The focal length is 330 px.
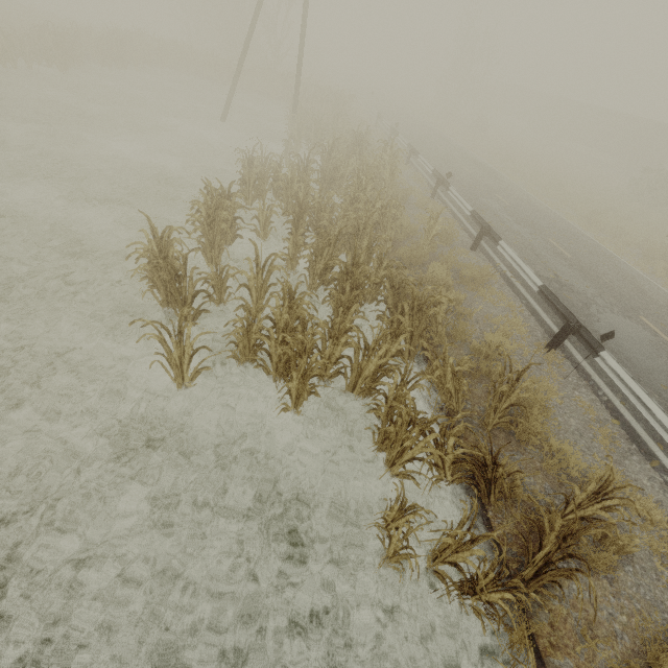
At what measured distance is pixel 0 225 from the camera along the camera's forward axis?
7.77 metres

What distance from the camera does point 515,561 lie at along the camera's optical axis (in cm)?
439

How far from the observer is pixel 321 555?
4.30 m

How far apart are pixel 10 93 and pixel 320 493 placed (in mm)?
21082

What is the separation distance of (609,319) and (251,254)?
33.4 feet

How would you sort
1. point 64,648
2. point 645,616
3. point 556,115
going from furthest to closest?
point 556,115
point 645,616
point 64,648

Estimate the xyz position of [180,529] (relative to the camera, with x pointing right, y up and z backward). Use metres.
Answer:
(-1.93, -2.45, -4.18)

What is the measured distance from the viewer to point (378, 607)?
4031mm

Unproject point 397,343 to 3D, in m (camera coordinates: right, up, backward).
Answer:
(1.13, -0.18, -6.00)

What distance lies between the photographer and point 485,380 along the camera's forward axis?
22.1 ft

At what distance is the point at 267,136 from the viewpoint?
18562 millimetres

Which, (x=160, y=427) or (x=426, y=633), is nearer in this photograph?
(x=426, y=633)

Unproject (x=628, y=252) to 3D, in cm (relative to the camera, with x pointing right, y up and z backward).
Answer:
(1381, 384, -1565)

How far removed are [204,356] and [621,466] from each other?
7.70 meters

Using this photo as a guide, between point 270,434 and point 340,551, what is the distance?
6.35ft

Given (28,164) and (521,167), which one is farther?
(521,167)

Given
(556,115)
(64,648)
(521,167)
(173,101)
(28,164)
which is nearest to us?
(64,648)

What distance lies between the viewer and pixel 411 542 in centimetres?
466

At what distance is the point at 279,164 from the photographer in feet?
36.3

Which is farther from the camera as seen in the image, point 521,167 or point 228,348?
point 521,167
